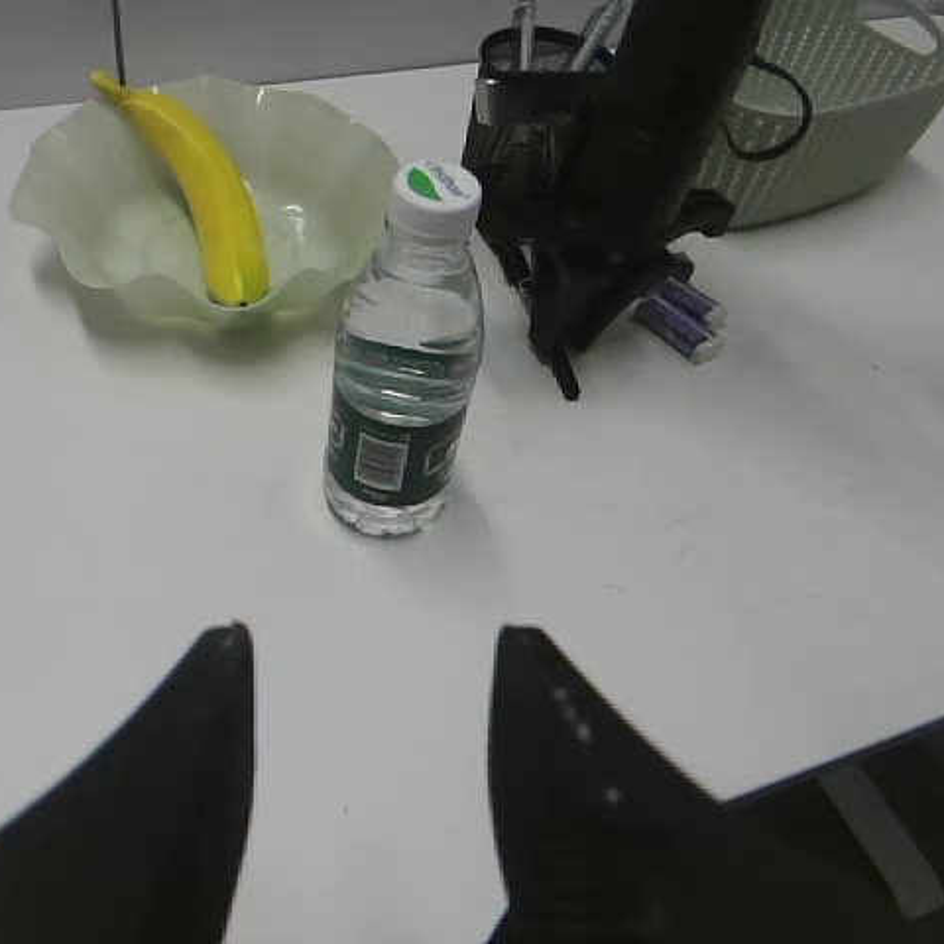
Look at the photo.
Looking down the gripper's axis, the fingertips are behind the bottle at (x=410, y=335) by 25 centimeters.
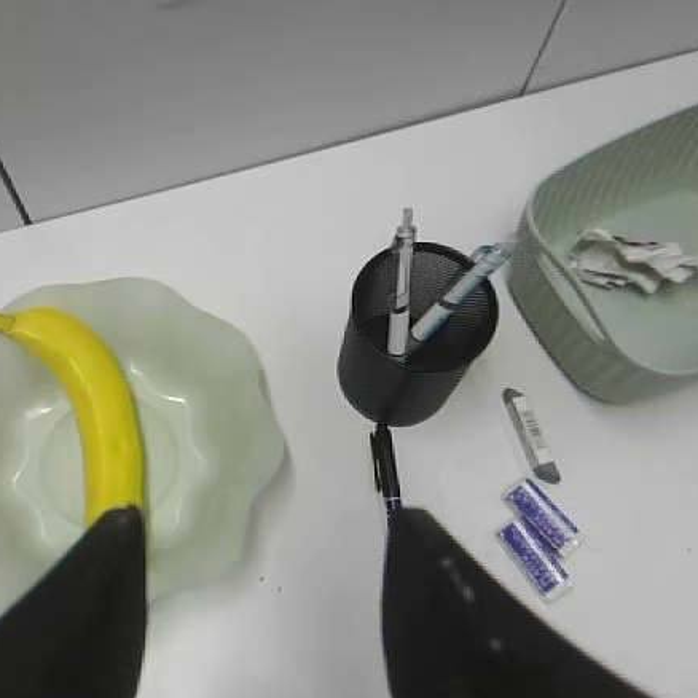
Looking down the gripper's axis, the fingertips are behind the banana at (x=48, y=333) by 36 centimeters.
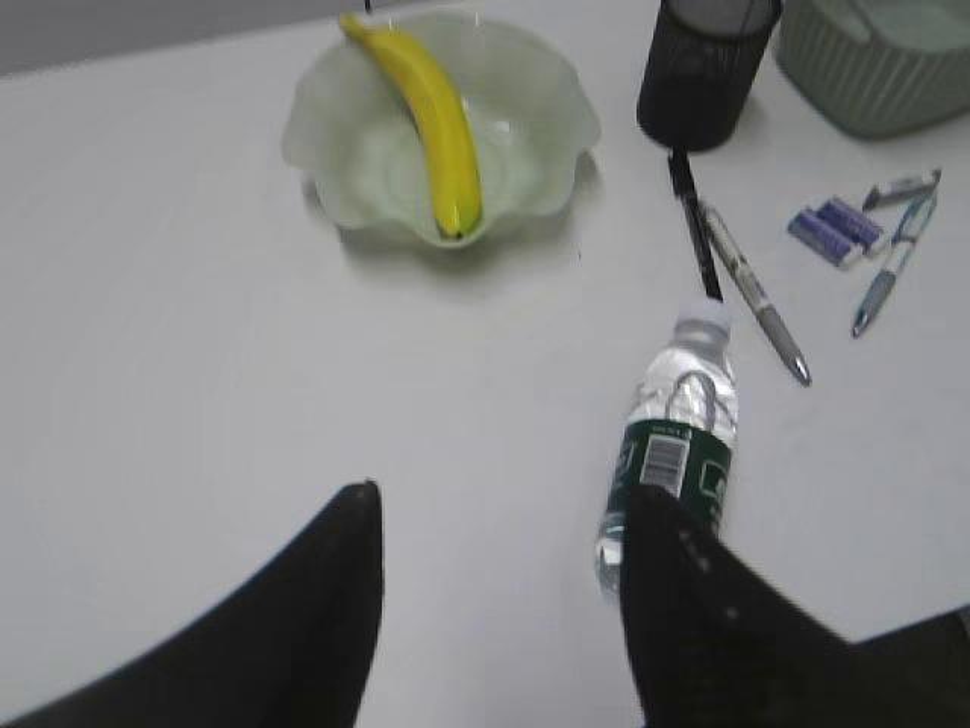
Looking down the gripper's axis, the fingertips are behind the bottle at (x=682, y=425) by 25 centimeters.
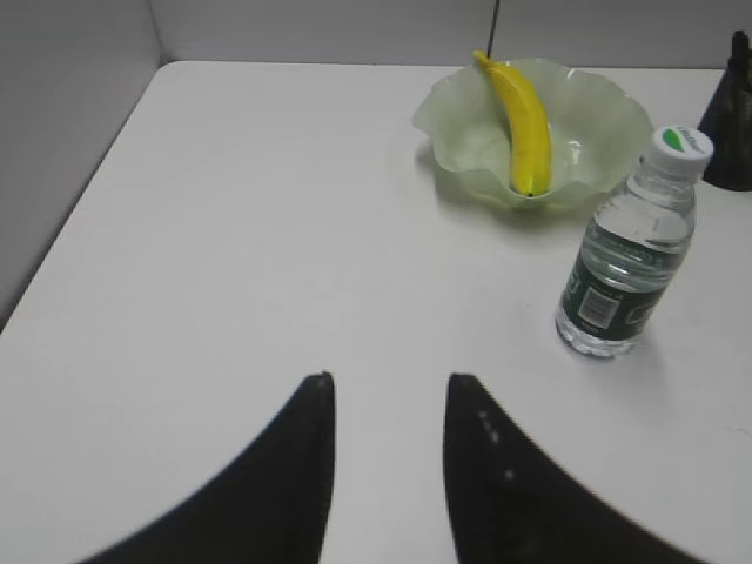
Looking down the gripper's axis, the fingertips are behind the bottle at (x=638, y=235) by 22 centimeters.
